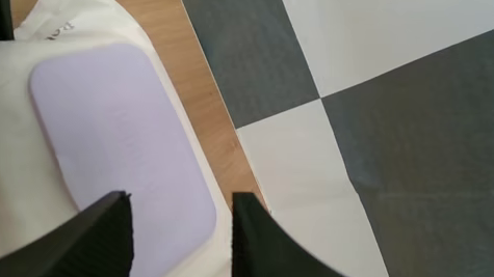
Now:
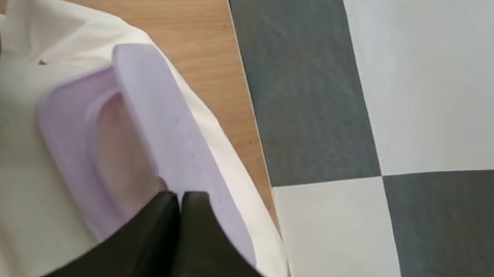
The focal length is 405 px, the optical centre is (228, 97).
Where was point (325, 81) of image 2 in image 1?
[263, 29]
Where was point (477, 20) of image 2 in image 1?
out of view
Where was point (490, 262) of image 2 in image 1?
[404, 142]
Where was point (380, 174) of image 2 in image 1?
[318, 97]
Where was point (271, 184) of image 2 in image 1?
[235, 126]
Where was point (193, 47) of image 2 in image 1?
[148, 18]
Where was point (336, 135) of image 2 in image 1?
[280, 73]
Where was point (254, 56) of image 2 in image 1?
[201, 20]
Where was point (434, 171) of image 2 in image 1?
[357, 83]
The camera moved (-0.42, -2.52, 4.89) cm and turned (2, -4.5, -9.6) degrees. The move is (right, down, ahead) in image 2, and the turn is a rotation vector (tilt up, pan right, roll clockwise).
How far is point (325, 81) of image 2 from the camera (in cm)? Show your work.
Same point in image 1: (263, 29)
Lens distortion: small
With the camera's turn undone = (263, 29) rotated by (-2, 4.5, 9.6) degrees = (305, 52)
Shift in y = 52 − 81 = -29 px
Pixels from centre = 52 − 97 = -45 px
Depth = (focal length × move down − pixels from centre × move ahead) ÷ shift = (405 × (-2.52) − (-45) × 4.89) ÷ (-29) = (-1020.6 − (-220.05)) ÷ (-29) = -800.55 ÷ (-29) = 27.6 cm
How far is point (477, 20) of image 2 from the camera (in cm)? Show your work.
Same point in image 1: out of view, so can't triangulate
Estimated depth ≈ 20.2 cm
